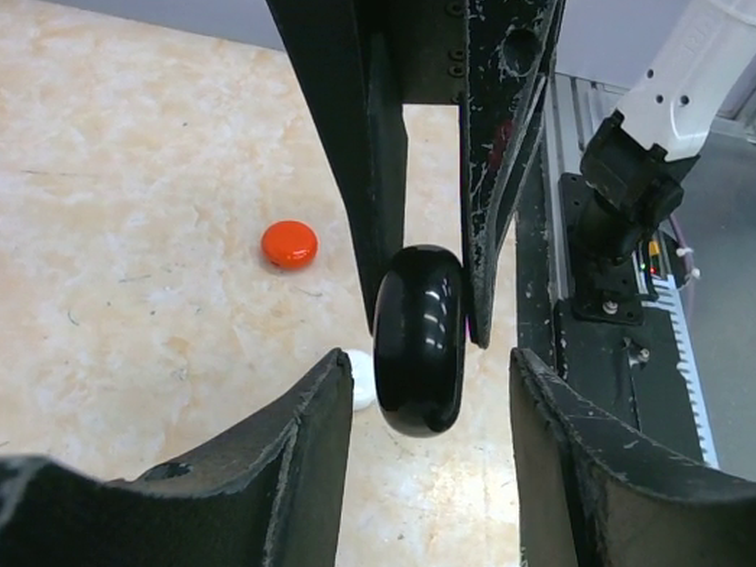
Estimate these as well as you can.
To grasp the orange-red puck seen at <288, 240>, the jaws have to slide left.
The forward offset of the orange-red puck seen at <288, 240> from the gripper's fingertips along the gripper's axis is 0.27 m.
